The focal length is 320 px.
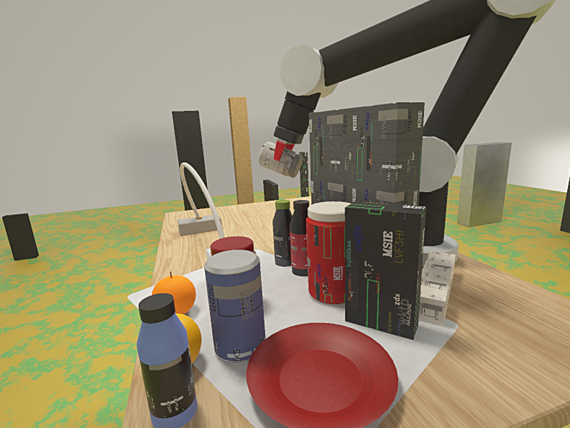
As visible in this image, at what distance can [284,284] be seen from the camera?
569mm

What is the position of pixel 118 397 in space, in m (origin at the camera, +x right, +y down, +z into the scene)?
(-0.629, 0.692, 1.196)

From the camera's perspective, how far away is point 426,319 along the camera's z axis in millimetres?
438

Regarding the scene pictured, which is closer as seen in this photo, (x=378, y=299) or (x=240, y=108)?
(x=378, y=299)

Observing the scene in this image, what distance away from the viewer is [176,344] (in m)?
0.285

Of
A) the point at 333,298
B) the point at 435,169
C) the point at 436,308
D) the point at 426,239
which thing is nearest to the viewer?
the point at 436,308

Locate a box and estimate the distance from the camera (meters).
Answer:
(384,266), 0.400 meters

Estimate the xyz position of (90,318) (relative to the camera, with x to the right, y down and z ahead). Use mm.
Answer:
(-1067, 571, 1736)

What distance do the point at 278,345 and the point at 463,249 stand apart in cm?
243.4

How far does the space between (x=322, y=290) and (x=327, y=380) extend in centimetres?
16.1

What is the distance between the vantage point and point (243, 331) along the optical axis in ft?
1.208

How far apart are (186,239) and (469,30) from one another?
0.752m

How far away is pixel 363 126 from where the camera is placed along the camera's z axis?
48.3 cm

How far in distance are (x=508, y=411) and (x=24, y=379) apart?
5.622 ft

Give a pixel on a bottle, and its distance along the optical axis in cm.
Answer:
(165, 363), 28.1 cm

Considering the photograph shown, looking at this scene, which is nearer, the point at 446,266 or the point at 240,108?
the point at 446,266

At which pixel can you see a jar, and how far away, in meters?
(326, 251), 0.470 meters

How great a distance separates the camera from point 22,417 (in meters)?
1.129

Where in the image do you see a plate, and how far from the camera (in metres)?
(322, 377), 0.347 metres

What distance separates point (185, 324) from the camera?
14.36 inches

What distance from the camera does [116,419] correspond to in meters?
1.104
